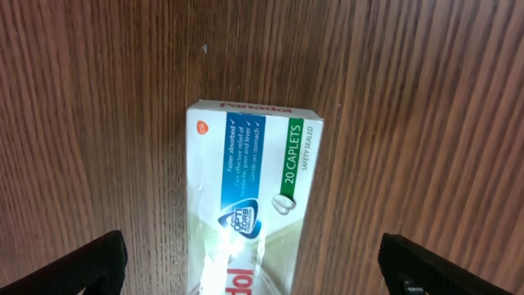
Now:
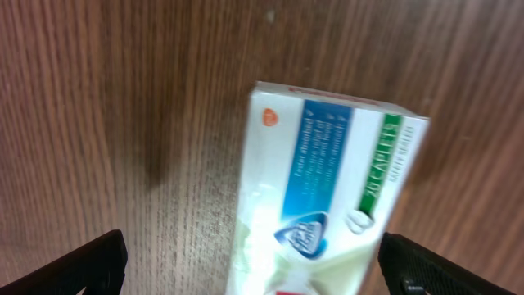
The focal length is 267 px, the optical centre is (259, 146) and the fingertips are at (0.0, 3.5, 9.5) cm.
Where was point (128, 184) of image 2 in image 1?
[103, 193]
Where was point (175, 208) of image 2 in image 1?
[145, 211]
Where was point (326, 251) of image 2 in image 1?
[260, 230]
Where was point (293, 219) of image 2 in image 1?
[230, 206]
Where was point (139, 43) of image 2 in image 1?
[102, 76]
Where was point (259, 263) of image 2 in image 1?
[209, 245]
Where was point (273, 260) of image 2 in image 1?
[220, 241]
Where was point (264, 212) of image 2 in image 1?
[207, 202]
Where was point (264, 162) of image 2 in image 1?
[202, 162]
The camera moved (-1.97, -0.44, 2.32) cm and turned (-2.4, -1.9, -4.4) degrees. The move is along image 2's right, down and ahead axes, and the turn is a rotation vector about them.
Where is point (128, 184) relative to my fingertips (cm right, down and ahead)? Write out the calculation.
Same point in image 1: (103, 193)
Lens distortion: small, but the parallax is too slight for a reliable depth
Depth ≈ 11.3 cm
Right of the camera = (x − centre x) × depth ÷ focal length = (128 − 259) × 11.3 ÷ 267 = -5.5 cm
Down from the camera = (y − centre y) × depth ÷ focal length = (184 − 146) × 11.3 ÷ 267 = 1.6 cm
From the fingertips = (right, down, depth) − fingertips = (-5.5, 1.6, 11.3) − (0.0, 3.5, 9.5) = (-5.5, -1.9, 1.8) cm
Between the fingers? no
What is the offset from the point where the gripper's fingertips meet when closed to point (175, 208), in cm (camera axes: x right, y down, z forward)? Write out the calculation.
Same point in image 1: (145, 211)
Lens distortion: small
Corrected for the turn = (145, 211) rotated by (2.4, 1.9, 4.4) degrees = (152, 190)
Disparity in x = 152 − 175 = -23 px
Pixels from centre = 152 − 259 = -107 px
Depth = (focal length × move right − pixels from centre × move ahead) ÷ disparity = (267 × (-1.97) − (-107) × 2.32) ÷ (-23) = (-525.99 − (-248.24)) ÷ (-23) = -277.75 ÷ (-23) = 12.1 cm
Right of the camera = (x − centre x) × depth ÷ focal length = (175 − 259) × 12.1 ÷ 267 = -3.8 cm
Down from the camera = (y − centre y) × depth ÷ focal length = (208 − 146) × 12.1 ÷ 267 = 2.8 cm
From the fingertips = (right, down, depth) − fingertips = (-3.8, 2.8, 12.1) − (0.0, 3.5, 9.5) = (-3.8, -0.7, 2.6) cm
Between the fingers? no
